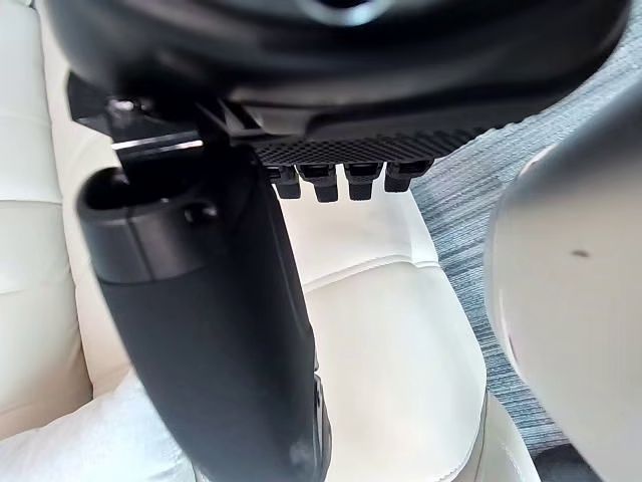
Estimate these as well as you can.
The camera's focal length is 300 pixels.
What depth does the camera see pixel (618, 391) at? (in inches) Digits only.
3.5

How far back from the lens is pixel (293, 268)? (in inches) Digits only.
3.0

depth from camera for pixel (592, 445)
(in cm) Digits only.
10.0

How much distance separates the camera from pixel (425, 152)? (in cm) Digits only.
8.0

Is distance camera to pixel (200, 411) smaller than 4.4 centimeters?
No.

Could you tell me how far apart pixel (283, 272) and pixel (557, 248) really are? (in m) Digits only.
0.087

